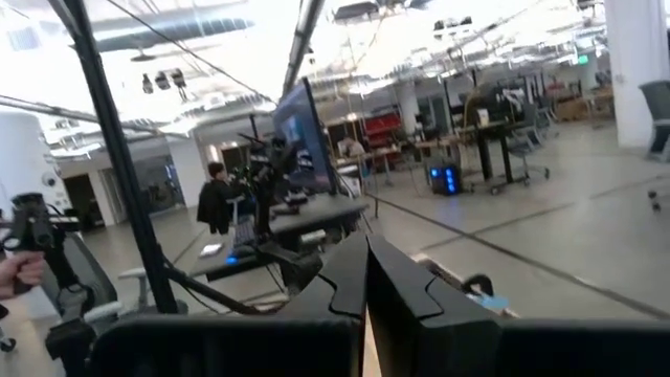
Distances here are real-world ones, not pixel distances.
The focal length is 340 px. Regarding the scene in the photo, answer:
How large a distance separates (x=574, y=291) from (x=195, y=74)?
4580 mm

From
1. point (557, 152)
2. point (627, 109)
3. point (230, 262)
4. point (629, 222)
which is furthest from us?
point (557, 152)

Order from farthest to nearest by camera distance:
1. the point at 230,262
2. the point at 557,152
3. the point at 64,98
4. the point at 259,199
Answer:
the point at 557,152 > the point at 64,98 > the point at 230,262 > the point at 259,199

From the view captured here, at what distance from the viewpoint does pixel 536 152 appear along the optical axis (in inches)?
215.76

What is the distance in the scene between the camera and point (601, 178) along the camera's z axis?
4.26 metres

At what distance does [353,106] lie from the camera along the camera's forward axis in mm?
5017

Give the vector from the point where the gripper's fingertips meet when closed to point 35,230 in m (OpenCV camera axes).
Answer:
(-0.609, 0.064, 0.561)

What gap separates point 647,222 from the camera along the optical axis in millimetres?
2981

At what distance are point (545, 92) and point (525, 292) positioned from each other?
4052 mm

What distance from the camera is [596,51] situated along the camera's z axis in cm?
502.9

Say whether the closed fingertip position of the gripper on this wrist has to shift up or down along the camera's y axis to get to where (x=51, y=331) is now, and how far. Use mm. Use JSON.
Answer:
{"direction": "down", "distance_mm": 317}

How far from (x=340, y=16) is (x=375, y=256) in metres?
3.85

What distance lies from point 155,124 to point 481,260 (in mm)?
4170

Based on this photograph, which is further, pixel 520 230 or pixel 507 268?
pixel 520 230

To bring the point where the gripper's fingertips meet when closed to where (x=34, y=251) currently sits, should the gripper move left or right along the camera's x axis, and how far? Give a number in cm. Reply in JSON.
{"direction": "left", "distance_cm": 60.2}

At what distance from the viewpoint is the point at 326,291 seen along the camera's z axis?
6.7cm

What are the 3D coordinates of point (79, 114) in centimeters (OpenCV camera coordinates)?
(-275.2, -80.4, 361.4)

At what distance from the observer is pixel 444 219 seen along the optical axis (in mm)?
4064

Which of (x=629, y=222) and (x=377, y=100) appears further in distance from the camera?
(x=377, y=100)

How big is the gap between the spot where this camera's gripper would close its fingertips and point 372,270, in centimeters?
2.3

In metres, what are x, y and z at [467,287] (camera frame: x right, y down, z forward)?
(0.332, 0.246, 0.848)

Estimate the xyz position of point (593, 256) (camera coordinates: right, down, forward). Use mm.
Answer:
(2042, 527, 2660)

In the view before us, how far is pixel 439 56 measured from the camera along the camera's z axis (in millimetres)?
4947

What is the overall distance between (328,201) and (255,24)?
87.40 inches

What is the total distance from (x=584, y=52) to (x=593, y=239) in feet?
12.00

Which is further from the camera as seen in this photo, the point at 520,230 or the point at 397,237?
the point at 397,237

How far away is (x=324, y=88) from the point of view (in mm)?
4876
